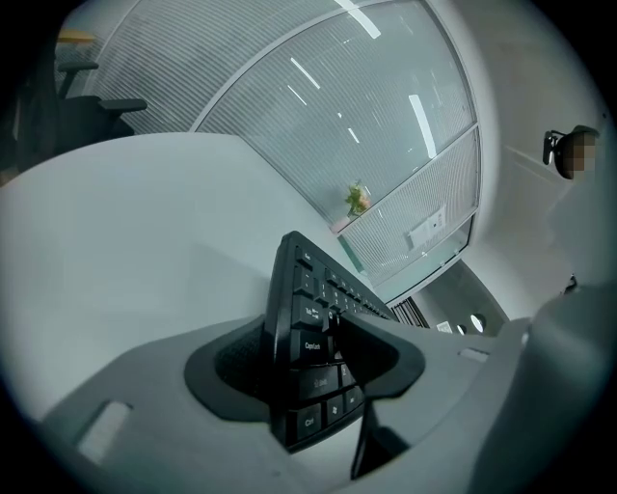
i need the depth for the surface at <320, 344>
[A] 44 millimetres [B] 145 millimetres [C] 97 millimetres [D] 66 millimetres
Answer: [C]
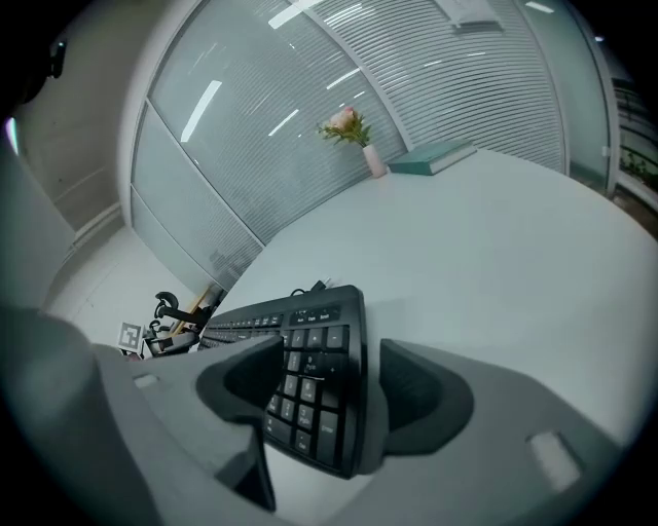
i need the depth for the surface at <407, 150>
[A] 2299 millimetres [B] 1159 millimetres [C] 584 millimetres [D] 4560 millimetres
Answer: [C]
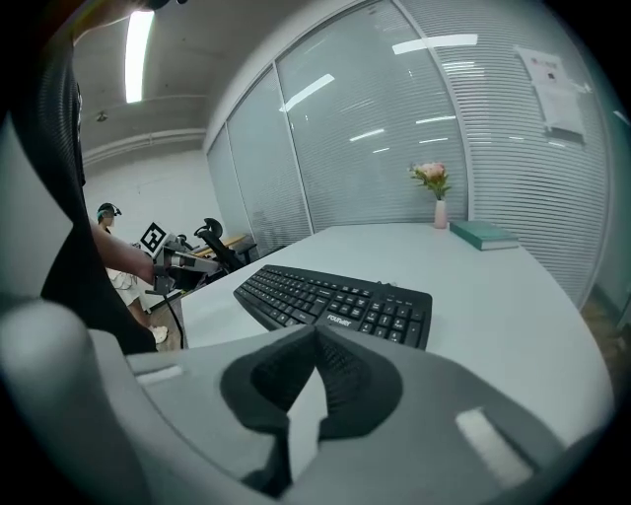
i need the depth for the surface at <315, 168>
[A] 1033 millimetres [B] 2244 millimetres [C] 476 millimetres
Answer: [A]
